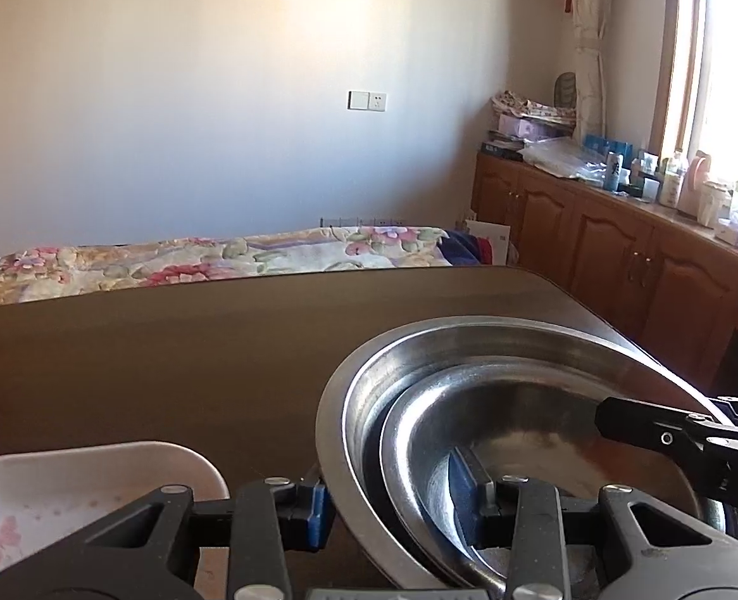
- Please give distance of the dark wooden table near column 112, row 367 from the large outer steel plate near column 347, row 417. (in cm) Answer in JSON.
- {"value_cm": 24.4}
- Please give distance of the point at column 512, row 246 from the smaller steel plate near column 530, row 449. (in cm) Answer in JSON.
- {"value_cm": 200.8}
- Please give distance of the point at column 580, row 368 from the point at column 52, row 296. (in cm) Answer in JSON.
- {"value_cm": 117.5}
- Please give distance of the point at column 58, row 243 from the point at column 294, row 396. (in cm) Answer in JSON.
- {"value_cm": 214.7}
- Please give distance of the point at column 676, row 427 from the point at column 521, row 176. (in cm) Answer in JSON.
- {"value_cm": 201.2}
